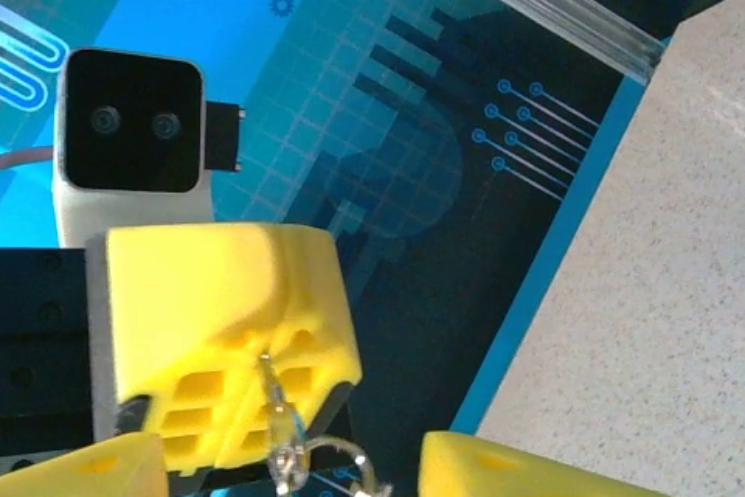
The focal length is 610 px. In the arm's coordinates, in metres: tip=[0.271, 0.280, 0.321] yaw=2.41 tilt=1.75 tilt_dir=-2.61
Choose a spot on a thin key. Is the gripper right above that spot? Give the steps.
Thin key: at (277, 403)
Spot straight below the gripper: below the image
Offset right in the image ≈ -0.002 m
Offset up in the image ≈ 0.024 m
Image right, in the arm's axes = (cos(yaw), sin(yaw)) = (cos(2.41), sin(2.41)) = (-0.744, 0.668)
Image up, in the arm's axes = (-sin(yaw), cos(yaw)) = (-0.668, -0.744)
Move = offset right × image right + offset up × image up = -0.002 × (-0.744, 0.668) + 0.024 × (-0.668, -0.744) = (-0.015, -0.019) m
New position = tip + move = (0.271, 0.280) + (-0.015, -0.019) = (0.256, 0.261) m
Length of the move = √((-0.015)² + (-0.019)²) = 0.024 m
Lined up (within 0.02 m)? 0.024 ≥ 0.02, so no
